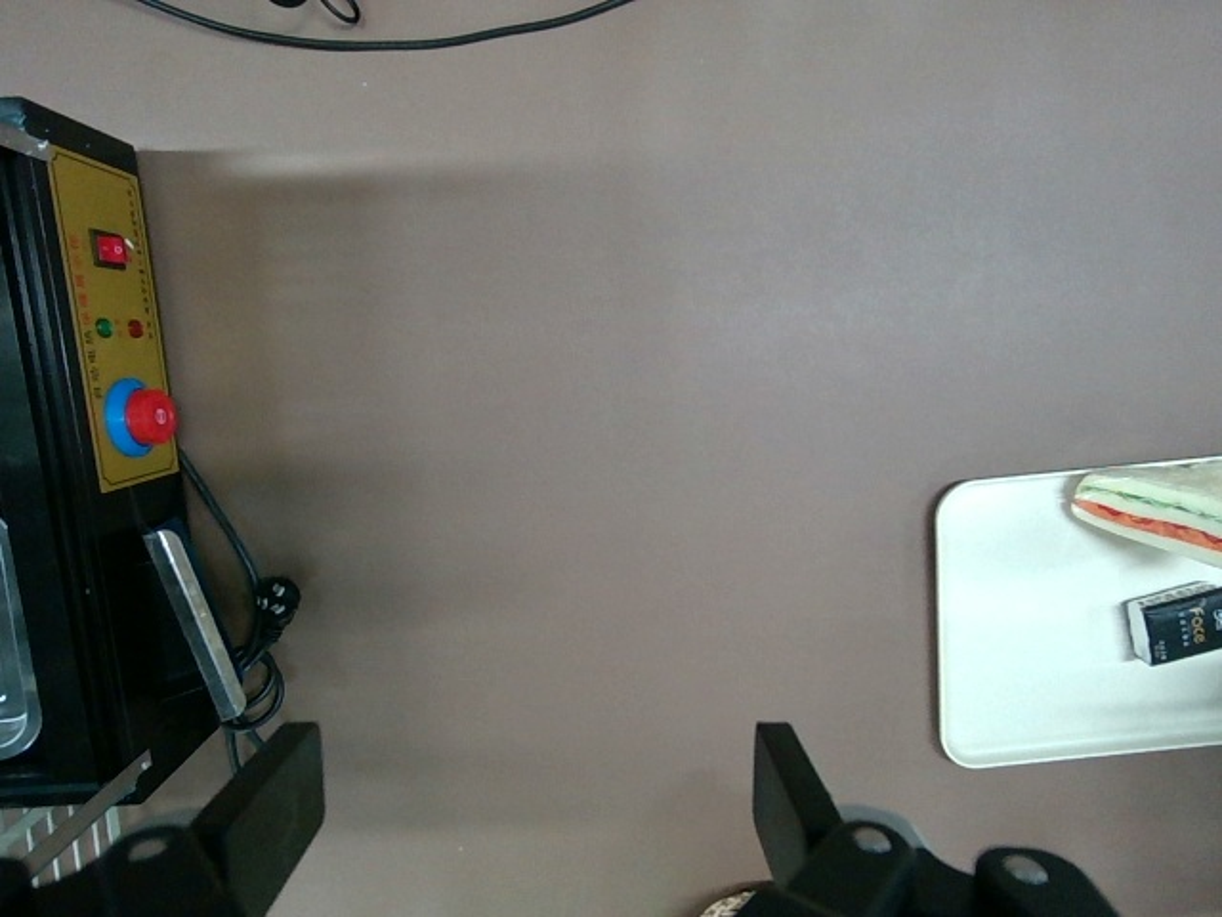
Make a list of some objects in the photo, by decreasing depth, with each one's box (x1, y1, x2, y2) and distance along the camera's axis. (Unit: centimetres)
- white rectangular tray: [936, 472, 1222, 768]; 63.5 cm
- small black box: [1125, 583, 1222, 665]; 60.5 cm
- sandwich: [1071, 460, 1222, 567]; 53.6 cm

